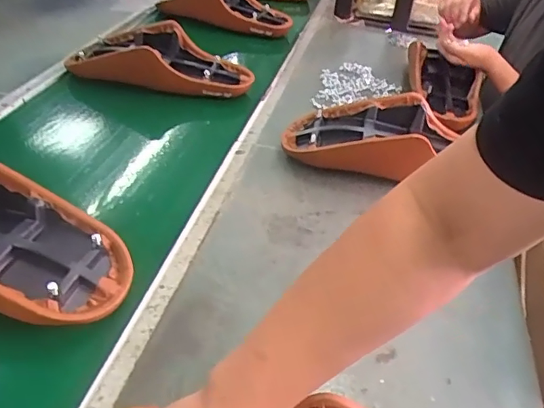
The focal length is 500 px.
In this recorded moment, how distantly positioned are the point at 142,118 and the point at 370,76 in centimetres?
63.1

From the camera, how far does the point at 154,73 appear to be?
1161 mm

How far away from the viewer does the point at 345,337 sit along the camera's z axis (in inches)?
14.76

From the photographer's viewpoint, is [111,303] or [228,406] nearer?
[228,406]

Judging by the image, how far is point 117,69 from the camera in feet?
3.833

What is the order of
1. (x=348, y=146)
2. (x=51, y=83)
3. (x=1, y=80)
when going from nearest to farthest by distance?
1. (x=348, y=146)
2. (x=51, y=83)
3. (x=1, y=80)

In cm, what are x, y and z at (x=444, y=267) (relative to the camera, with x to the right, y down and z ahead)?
(12.1, 4.5, 35.4)

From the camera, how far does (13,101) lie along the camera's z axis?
1113 mm

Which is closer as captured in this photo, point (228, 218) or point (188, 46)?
point (228, 218)

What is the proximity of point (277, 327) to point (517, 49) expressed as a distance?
4.011ft

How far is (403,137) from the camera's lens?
0.909 meters

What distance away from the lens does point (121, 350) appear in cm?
65.2

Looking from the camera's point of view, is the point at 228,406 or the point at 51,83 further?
the point at 51,83

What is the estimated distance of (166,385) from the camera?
0.619 meters

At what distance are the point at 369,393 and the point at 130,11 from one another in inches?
60.62

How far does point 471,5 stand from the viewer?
1.174m

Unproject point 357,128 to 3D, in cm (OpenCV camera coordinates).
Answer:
(17.5, -15.4, 102.6)

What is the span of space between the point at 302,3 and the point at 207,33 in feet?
2.080

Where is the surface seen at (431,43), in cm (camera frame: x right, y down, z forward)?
(56.9, -57.4, 180.0)

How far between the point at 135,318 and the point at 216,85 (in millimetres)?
675

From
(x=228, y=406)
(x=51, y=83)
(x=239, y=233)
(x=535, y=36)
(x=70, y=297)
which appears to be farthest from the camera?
(x=535, y=36)

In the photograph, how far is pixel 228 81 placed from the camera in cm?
121.7

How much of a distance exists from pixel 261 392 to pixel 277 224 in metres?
0.503
